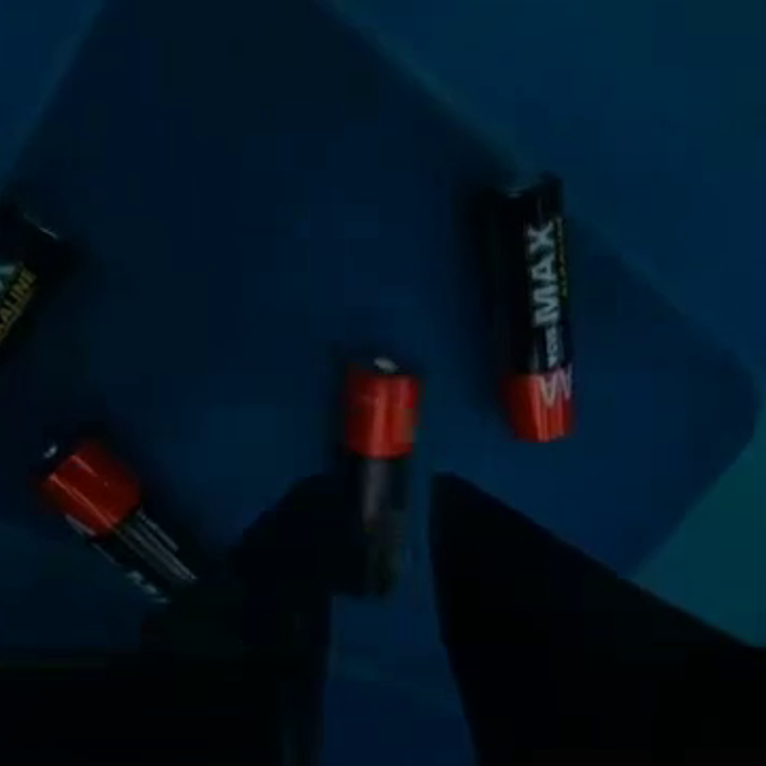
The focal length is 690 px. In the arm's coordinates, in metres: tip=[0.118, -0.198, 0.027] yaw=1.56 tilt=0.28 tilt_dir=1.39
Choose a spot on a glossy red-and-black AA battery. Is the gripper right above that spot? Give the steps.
Glossy red-and-black AA battery: pixel (90, 488)
Where the gripper would land: (322, 426)
Offset right in the picture ~ -0.045 m
Offset up in the picture ~ -0.003 m
Picture right, in the arm's axes = (cos(yaw), sin(yaw)) = (cos(1.56), sin(1.56)) = (0.011, 1.000)
Picture up, in the arm's axes = (-sin(yaw), cos(yaw)) = (-1.000, 0.011)
Move = offset right * picture right + offset up * picture up = -0.045 * (0.011, 1.000) + (-0.003) * (-1.000, 0.011) = (0.003, -0.045) m
New position = tip + move = (0.118, -0.198) + (0.003, -0.045) = (0.121, -0.243) m
Distance to move = sqrt(0.003**2 + (-0.045)**2) = 0.045 m
Lined up (within 0.02 m)? 0.045 >= 0.02, so no
